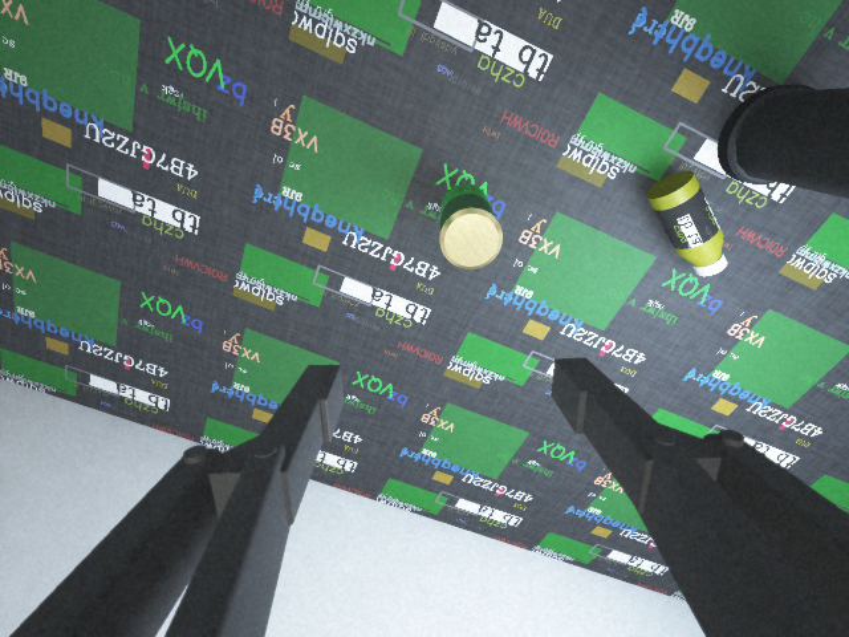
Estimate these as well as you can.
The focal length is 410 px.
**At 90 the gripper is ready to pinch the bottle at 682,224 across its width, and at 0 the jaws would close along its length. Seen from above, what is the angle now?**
About 53 deg.

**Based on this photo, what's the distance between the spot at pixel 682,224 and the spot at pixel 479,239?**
About 9 inches.

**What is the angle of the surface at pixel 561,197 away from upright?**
About 90 deg.

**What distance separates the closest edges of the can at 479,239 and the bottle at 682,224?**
About 6 inches.

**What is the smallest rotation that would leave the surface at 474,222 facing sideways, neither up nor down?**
About 90 deg.

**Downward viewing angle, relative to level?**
About 63 deg.

